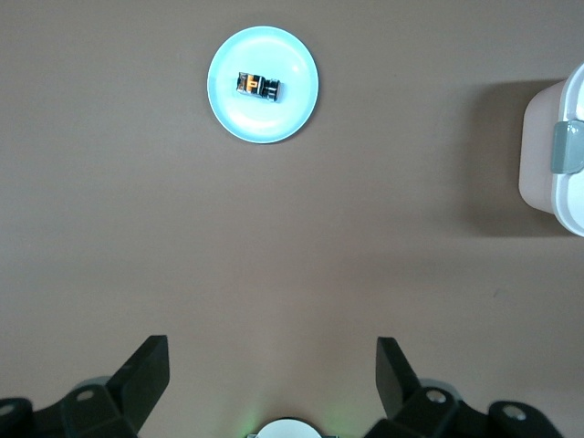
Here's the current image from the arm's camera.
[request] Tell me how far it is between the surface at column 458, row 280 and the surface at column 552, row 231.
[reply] about 17.9cm
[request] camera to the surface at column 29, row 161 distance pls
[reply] about 65.0cm
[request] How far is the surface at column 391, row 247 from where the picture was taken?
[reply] about 63.2cm
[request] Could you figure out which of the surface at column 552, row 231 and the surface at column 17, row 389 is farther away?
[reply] the surface at column 17, row 389
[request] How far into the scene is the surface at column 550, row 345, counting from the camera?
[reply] about 64.3cm
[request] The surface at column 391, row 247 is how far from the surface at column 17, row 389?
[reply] about 81.7cm
